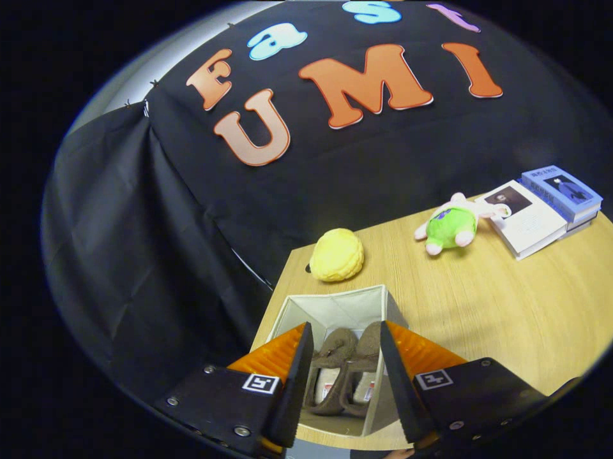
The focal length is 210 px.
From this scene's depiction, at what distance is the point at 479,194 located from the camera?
0.542 m

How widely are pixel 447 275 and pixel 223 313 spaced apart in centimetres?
89.3

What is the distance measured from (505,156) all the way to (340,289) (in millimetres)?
757

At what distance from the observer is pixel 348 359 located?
288mm

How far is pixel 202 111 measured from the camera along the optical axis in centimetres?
65.4

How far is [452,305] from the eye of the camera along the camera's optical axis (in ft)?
1.041

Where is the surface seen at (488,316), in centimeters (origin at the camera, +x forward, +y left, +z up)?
(24.3, -32.8, -18.7)

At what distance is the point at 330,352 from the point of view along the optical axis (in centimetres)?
31.7

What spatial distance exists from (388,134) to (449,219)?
0.366m

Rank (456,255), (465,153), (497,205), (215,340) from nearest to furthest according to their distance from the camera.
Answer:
(497,205) < (456,255) < (465,153) < (215,340)

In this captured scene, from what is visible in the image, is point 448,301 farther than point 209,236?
No

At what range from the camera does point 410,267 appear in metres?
0.473

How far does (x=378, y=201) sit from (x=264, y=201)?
1.446 feet

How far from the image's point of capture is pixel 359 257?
0.534m

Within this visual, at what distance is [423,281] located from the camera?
41.3 cm

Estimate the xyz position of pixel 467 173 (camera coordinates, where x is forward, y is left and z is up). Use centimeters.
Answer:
(52.2, -52.3, 22.9)

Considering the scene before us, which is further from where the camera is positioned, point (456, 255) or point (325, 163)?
point (325, 163)

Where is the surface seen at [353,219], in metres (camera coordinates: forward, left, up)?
(0.762, -0.173, 0.043)

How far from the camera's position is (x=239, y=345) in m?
0.798

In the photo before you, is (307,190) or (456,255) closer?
(456,255)

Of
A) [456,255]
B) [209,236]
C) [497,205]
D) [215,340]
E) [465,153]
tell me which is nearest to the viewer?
[497,205]

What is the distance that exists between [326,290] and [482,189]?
0.668 metres

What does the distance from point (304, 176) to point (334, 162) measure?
4.77 inches
